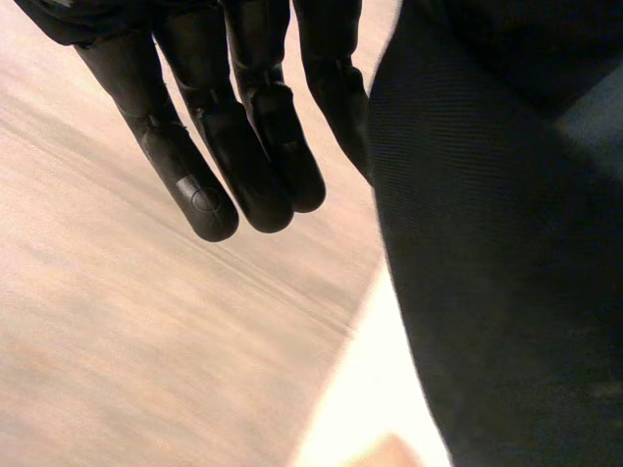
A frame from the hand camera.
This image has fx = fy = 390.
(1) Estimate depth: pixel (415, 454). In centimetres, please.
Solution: 39.6 centimetres, roughly.
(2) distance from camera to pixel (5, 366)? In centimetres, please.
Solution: That's 48.1 centimetres.
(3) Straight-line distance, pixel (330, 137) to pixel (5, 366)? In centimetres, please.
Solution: Estimated: 59.2 centimetres.
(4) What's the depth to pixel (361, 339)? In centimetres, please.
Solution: Looks like 65.7 centimetres.
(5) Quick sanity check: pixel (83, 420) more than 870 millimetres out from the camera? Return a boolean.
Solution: false
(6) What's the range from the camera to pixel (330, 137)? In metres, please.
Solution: The depth is 0.716 metres.
